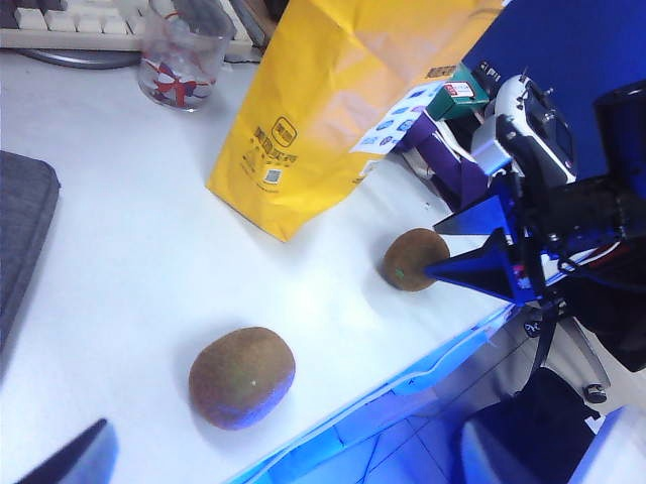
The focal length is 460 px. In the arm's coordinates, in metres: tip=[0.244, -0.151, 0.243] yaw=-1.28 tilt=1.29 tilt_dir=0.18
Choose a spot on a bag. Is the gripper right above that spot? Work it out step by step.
Bag: at (334, 91)
Where the gripper would land: below the image
Gap right in the image ≈ 0.029 m
Gap up in the image ≈ 0.252 m
Image right, in the arm's axes = (cos(yaw), sin(yaw)) = (cos(-1.28), sin(-1.28)) = (0.287, -0.958)
Image up, in the arm's axes = (-sin(yaw), cos(yaw)) = (0.958, 0.287)
Move = gap right × image right + gap up × image up = 0.029 × (0.287, -0.958) + 0.252 × (0.958, 0.287) = (0.250, 0.045) m
Goal = tip + move = (0.244, -0.151) + (0.250, 0.045) = (0.494, -0.106) m
Distance to move = √(0.250² + 0.045²) = 0.254 m
Lined up (within 0.02 m)? 0.254 ≥ 0.02, so no
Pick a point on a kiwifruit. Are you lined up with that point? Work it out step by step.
Kiwifruit: at (416, 260)
Where the gripper would land: below the image
Gap right in the image ≈ 0.164 m
Gap up in the image ≈ 0.252 m
Image right, in the arm's axes = (cos(yaw), sin(yaw)) = (cos(-1.28), sin(-1.28)) = (0.287, -0.958)
Image up, in the arm's axes = (-sin(yaw), cos(yaw)) = (0.958, 0.287)
Move = gap right × image right + gap up × image up = 0.164 × (0.287, -0.958) + 0.252 × (0.958, 0.287) = (0.288, -0.085) m
Goal = tip + move = (0.244, -0.151) + (0.288, -0.085) = (0.532, -0.236) m
Distance to move = √(0.288² + (-0.085)²) = 0.300 m
Lined up (within 0.02 m)? 0.300 ≥ 0.02, so no
